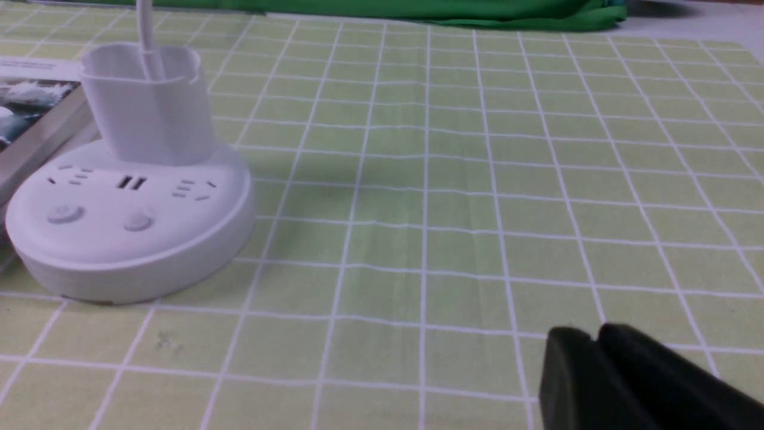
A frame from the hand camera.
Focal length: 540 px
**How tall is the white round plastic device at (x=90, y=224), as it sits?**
approx. 3.5 centimetres

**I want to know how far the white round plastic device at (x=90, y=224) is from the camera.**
approx. 29.2 centimetres

